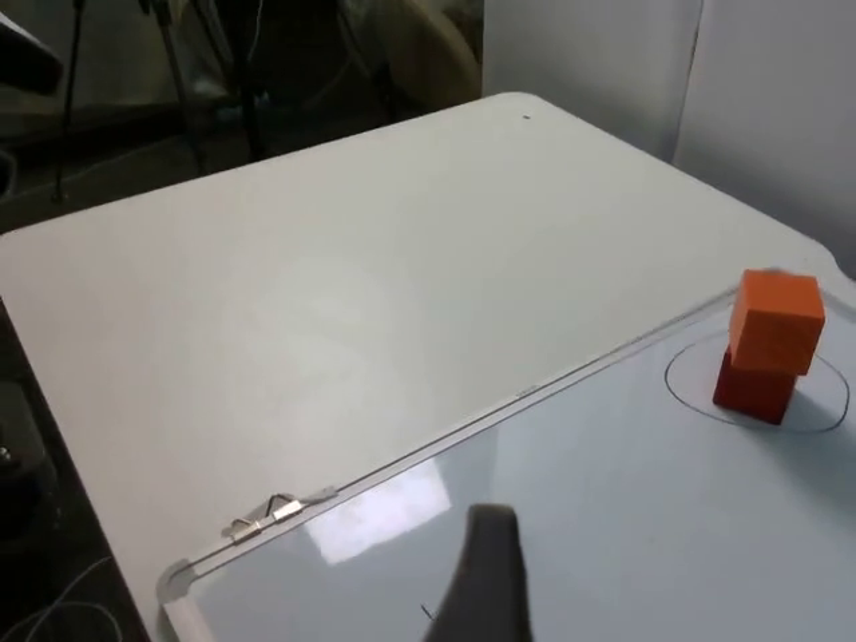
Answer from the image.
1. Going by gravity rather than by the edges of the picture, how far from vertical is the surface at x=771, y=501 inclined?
89 degrees
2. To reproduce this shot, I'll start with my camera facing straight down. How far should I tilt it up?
53 degrees
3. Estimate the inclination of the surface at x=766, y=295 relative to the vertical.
88 degrees
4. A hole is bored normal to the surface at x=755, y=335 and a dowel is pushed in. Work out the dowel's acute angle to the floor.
0 degrees
